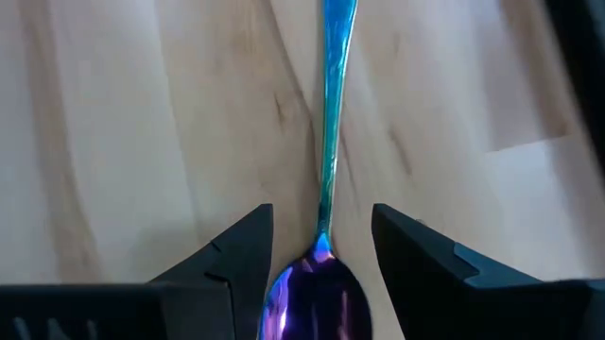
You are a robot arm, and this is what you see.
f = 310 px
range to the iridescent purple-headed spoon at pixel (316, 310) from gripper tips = 38 millimeters
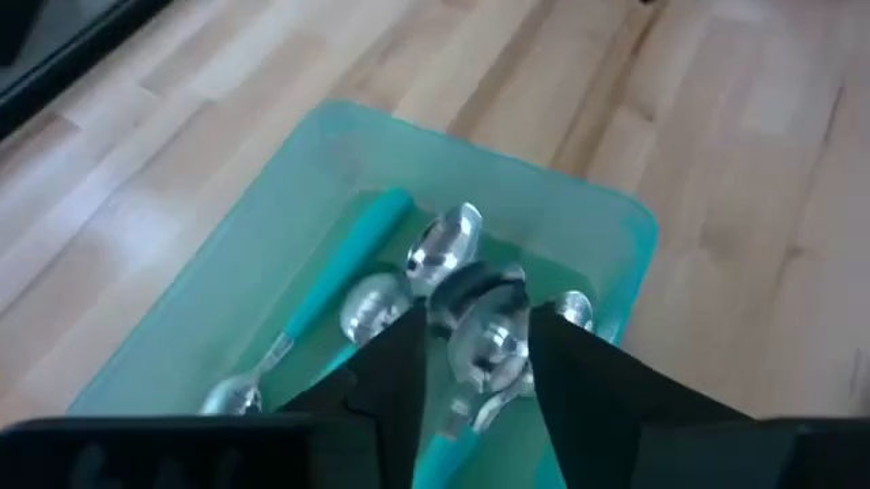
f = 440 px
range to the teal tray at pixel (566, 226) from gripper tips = 171 millimeters
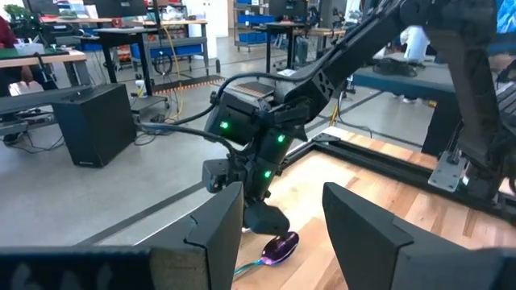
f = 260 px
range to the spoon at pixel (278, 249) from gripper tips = 320 millimeters
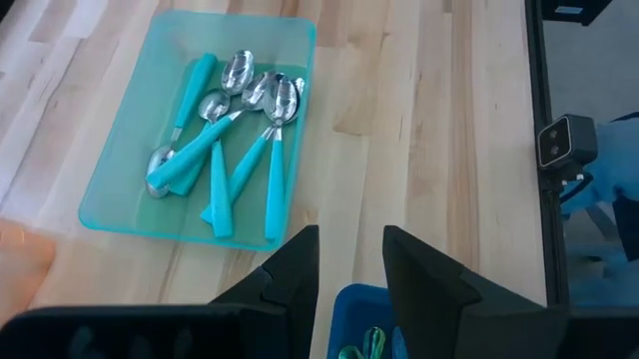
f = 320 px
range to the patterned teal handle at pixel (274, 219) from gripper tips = 226 millimeters
